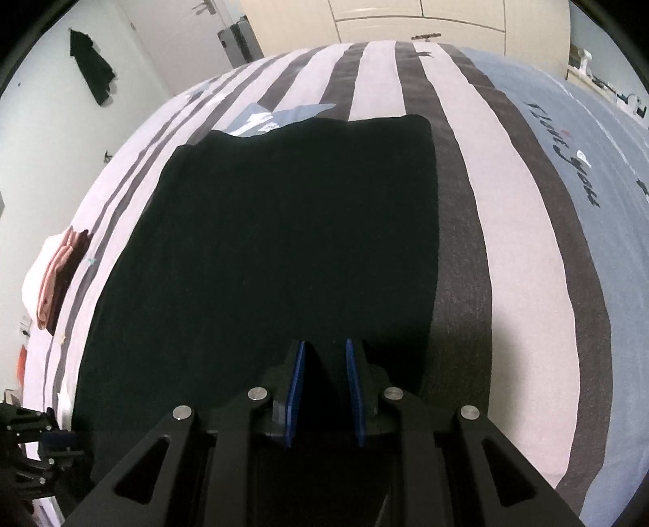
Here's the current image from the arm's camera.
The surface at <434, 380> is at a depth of ten centimetres.
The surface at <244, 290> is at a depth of fifteen centimetres.
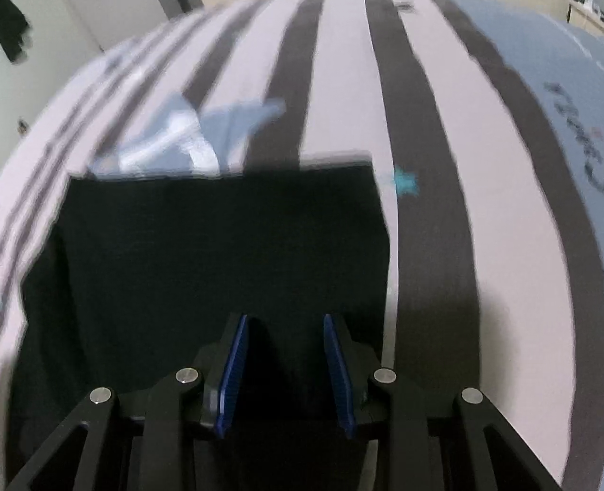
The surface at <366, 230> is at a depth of fifteen centimetres.
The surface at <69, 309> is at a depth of seventeen centimetres.
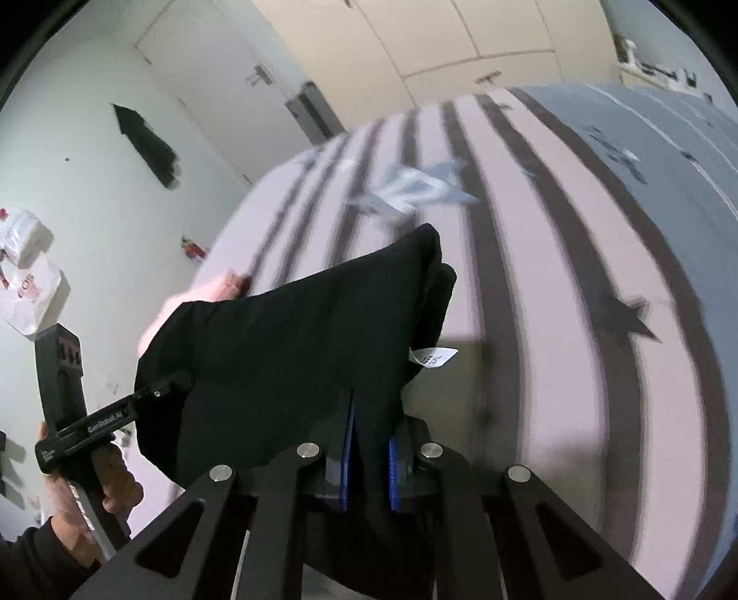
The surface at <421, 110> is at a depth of sixty-four centimetres.
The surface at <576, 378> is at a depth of seventeen centimetres.
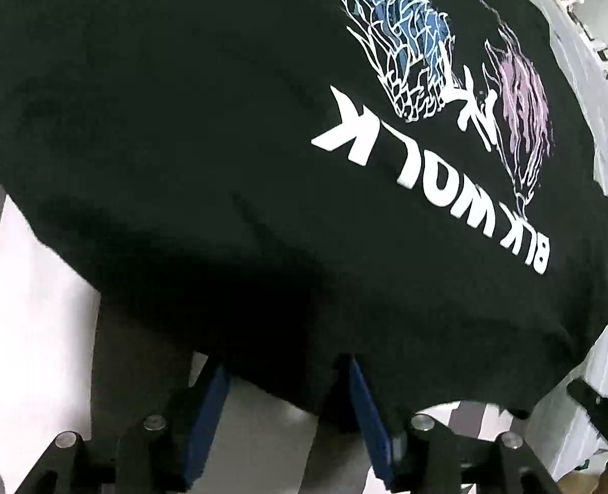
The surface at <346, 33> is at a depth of fifteen centimetres.
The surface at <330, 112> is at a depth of fourteen centimetres.
